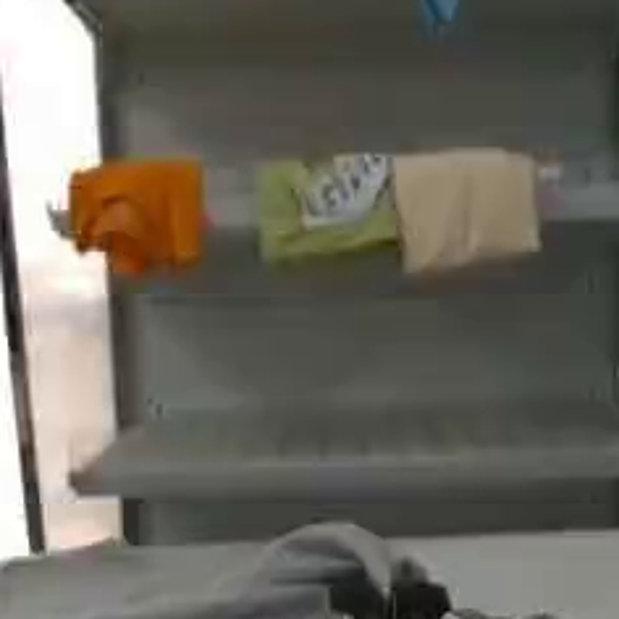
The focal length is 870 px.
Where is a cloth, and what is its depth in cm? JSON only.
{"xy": [462, 190], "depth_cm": 118.3}
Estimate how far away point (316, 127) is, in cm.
155.4
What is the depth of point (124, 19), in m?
1.391
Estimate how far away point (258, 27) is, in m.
1.448
